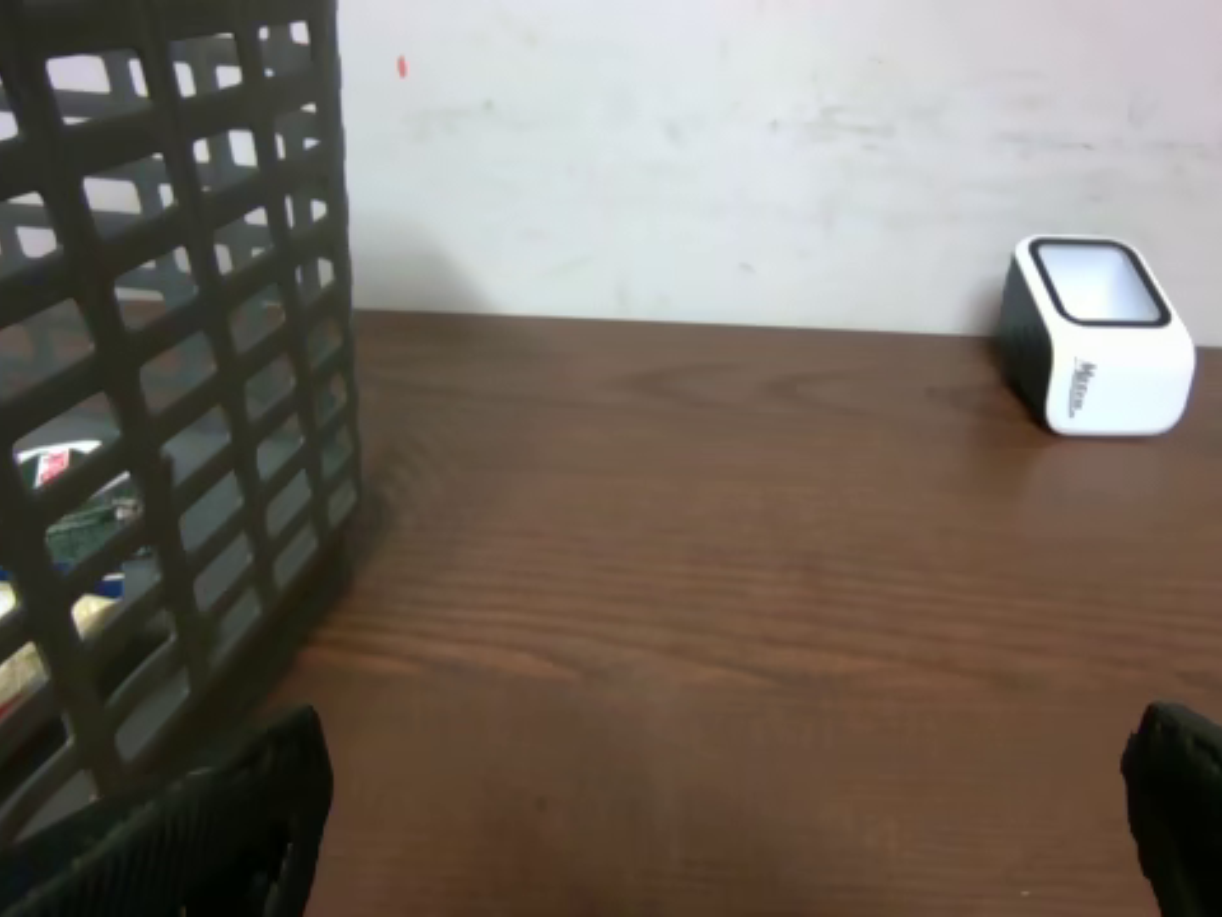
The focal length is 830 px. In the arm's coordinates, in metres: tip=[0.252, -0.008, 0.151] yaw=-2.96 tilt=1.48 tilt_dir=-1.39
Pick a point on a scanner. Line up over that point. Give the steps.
Scanner: at (1098, 342)
Going straight down, the gripper lands: below the picture
Error right in the picture ≈ 0.215 m
Error up in the picture ≈ 0.364 m
Picture right, in the arm's axes = (cos(yaw), sin(yaw)) = (cos(-2.96), sin(-2.96)) = (-0.984, -0.181)
Picture up, in the arm's axes = (-sin(yaw), cos(yaw)) = (0.181, -0.984)
Move = error right × picture right + error up × picture up = 0.215 × (-0.984, -0.181) + 0.364 × (0.181, -0.984) = (-0.146, -0.397) m
Goal = tip + move = (0.252, -0.008) + (-0.146, -0.397) = (0.106, -0.405) m
Length of the move = √((-0.146)² + (-0.397)²) = 0.423 m
Already lined up (within 0.02 m)? 0.423 ≥ 0.02, so no
